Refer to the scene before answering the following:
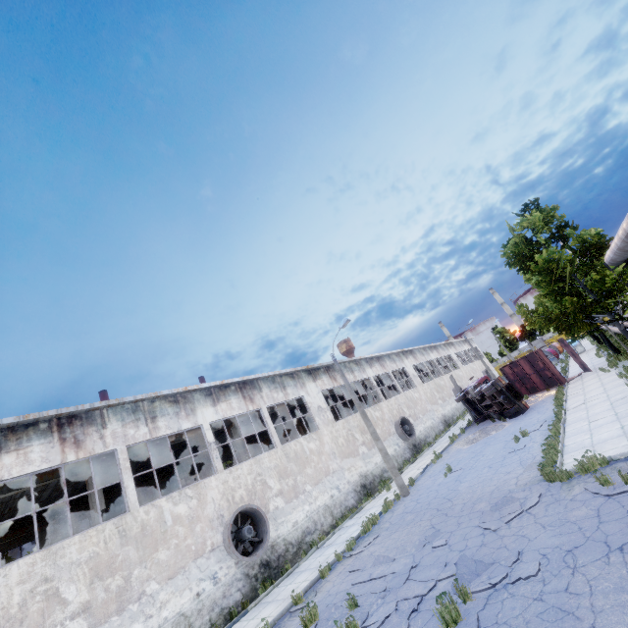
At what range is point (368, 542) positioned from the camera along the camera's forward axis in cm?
1313

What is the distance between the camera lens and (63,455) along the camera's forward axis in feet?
40.4

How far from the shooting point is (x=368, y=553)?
1205 cm

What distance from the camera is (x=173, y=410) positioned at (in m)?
16.2

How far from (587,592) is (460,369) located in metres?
48.2

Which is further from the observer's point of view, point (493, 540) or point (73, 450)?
point (73, 450)

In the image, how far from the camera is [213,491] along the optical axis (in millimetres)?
15156

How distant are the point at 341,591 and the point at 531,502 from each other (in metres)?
6.54

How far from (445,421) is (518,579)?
3181 cm

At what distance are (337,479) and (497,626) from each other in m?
15.8

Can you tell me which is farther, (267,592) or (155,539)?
(267,592)

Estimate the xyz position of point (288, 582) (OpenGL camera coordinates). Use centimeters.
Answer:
(-108, -1161, -1359)

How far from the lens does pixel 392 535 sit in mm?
12602

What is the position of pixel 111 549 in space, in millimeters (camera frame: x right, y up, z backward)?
(-7522, -8724, -11656)

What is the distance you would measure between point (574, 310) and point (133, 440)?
65.2 ft

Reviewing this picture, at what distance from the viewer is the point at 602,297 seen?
12.2 meters

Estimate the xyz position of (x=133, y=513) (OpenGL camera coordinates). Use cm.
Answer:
(-728, -807, -1270)

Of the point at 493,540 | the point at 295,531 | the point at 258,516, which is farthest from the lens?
the point at 295,531

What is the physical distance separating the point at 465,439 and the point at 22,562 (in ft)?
83.2

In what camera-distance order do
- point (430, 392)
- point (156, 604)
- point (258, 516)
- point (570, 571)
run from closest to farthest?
point (570, 571)
point (156, 604)
point (258, 516)
point (430, 392)

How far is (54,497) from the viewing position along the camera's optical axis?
2339cm

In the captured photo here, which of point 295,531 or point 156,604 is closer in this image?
point 156,604

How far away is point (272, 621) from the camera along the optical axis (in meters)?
10.3
